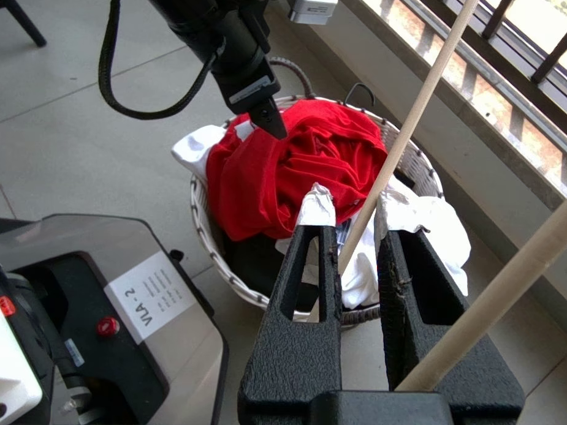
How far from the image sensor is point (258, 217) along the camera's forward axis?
1.634 feet

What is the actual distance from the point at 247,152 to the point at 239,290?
173 millimetres

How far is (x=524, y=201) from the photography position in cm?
72.8

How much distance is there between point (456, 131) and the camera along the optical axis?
79.7 cm

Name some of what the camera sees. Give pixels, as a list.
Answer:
- hanger (411, 122)

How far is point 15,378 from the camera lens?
458mm

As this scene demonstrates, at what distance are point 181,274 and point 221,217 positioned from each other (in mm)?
137

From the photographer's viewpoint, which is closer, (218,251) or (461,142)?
(218,251)

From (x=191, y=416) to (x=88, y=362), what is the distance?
0.161 metres

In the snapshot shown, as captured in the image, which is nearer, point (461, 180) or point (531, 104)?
point (531, 104)

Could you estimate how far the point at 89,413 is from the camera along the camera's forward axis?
0.563 m

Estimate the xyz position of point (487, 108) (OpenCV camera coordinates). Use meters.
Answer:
(0.381, -0.196, 0.722)

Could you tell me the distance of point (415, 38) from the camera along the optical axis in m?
0.797

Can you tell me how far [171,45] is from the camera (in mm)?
1130

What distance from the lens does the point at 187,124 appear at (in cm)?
103.1

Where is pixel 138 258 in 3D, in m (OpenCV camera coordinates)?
(-0.214, 0.068, 0.618)

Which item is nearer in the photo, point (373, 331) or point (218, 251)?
point (218, 251)

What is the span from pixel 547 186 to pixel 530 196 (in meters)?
0.051
